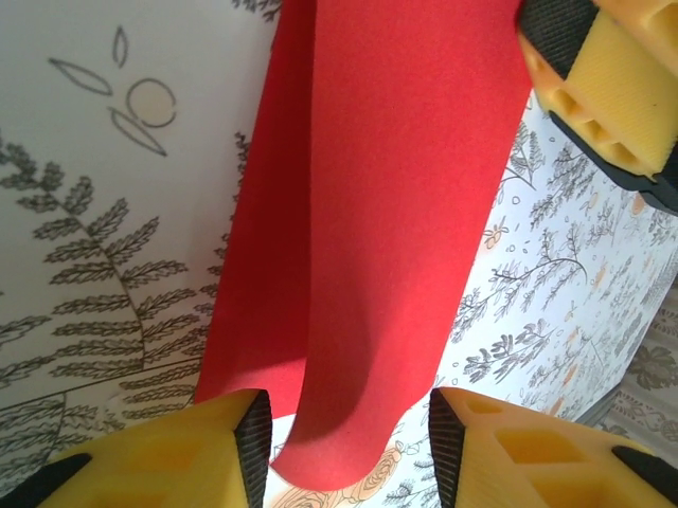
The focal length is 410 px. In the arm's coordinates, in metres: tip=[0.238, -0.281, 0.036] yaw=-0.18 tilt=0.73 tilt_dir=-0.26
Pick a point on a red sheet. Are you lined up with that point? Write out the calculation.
Red sheet: at (366, 200)
Going straight down, the gripper lands at: (294, 356)
Gap right in the image ≈ 0.024 m
Gap up in the image ≈ 0.038 m
Image right, in the arm's axes = (cos(yaw), sin(yaw)) = (cos(-0.18), sin(-0.18)) = (0.984, -0.179)
Image up, in the arm's axes = (-sin(yaw), cos(yaw)) = (0.179, 0.984)
Move = gap right × image right + gap up × image up = 0.024 × (0.984, -0.179) + 0.038 × (0.179, 0.984) = (0.030, 0.033) m
Target = tip + move = (0.238, -0.281) + (0.030, 0.033) = (0.268, -0.248) m
Distance to move = √(0.030² + 0.033²) = 0.045 m
Lined up (within 0.02 m)? 0.045 ≥ 0.02, so no
